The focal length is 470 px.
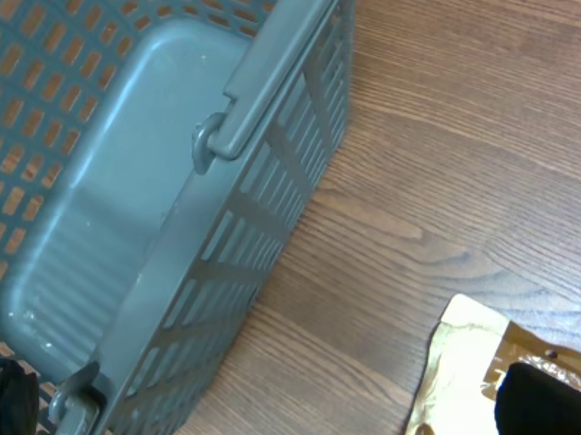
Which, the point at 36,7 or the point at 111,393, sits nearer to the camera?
the point at 111,393

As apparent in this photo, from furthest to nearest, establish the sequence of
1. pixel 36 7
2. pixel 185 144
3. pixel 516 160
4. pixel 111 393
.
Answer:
pixel 185 144 > pixel 516 160 > pixel 36 7 > pixel 111 393

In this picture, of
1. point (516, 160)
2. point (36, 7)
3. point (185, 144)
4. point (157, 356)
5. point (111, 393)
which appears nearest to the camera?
point (111, 393)

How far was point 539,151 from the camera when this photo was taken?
39.3 centimetres

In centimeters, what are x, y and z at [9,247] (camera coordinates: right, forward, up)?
(-27.1, 42.9, -2.8)

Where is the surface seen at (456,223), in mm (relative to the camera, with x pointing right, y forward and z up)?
(135, 396, -5)

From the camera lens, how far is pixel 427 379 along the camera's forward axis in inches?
14.48

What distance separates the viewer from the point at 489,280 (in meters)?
0.383

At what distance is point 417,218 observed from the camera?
0.403 metres

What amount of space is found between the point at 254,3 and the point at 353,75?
117 mm

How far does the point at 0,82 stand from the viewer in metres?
0.339

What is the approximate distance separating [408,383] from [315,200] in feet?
0.560

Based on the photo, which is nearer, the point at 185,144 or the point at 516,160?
the point at 516,160

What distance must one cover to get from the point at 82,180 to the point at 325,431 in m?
0.328

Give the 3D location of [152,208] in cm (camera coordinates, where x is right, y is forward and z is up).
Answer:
(-13.2, 43.9, 0.9)

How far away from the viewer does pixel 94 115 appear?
1.473ft

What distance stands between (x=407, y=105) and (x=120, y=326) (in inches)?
13.43

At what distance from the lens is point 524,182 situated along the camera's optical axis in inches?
15.39

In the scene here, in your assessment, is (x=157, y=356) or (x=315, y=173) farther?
(x=315, y=173)

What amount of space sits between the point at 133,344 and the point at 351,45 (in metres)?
0.202

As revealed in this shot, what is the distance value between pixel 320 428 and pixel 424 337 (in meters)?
0.114

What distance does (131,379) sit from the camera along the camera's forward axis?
0.152 metres

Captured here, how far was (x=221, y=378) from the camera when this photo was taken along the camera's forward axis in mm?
412
